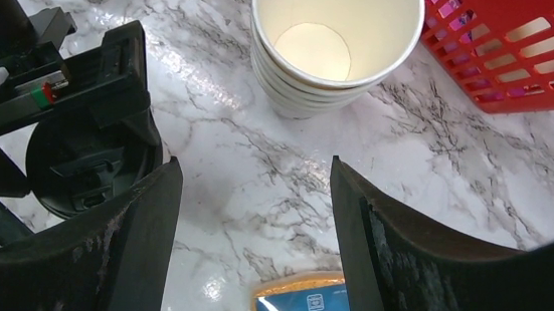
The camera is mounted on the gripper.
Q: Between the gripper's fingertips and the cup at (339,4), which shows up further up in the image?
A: the cup at (339,4)
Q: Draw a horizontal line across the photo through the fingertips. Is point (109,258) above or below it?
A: below
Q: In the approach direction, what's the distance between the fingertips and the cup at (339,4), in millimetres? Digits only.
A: 149
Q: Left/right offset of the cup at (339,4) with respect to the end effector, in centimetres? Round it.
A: 5 right
